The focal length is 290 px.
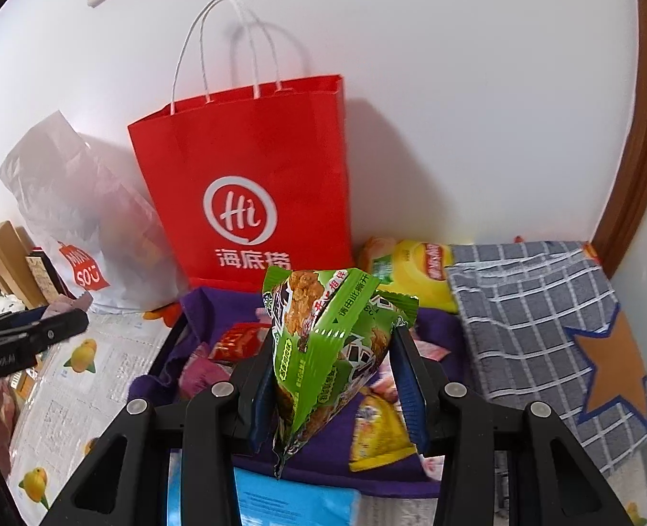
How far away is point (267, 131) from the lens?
231 millimetres

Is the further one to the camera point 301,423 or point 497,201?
point 497,201

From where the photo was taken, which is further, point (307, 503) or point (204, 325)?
point (204, 325)

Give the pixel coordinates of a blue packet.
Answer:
(285, 517)

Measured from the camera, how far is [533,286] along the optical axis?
1.049ft

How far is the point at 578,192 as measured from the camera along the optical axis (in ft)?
1.077

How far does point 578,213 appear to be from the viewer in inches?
13.83

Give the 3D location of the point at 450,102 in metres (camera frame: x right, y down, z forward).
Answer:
(0.151, -0.194, 0.293)

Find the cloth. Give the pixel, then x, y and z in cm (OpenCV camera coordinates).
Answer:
[219, 306], at (-14.3, 6.0, 38.3)

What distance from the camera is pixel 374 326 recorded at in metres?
0.101

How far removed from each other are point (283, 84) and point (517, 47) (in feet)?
0.952

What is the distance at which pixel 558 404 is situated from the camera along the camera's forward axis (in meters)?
0.213

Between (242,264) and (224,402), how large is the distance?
28.8cm

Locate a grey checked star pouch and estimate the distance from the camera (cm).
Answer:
(548, 316), 29.3 cm

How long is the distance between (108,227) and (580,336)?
62.2 centimetres

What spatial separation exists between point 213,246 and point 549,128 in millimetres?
470

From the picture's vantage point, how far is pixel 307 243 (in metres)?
0.308

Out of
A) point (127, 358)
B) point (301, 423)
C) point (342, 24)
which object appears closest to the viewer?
point (301, 423)

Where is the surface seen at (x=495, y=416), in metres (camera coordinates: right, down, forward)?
(0.048, 0.044, 0.065)

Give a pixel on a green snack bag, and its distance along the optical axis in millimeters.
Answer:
(328, 340), 83 millimeters

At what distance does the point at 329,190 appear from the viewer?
0.859ft

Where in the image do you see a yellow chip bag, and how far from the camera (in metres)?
(410, 268), 0.370 metres
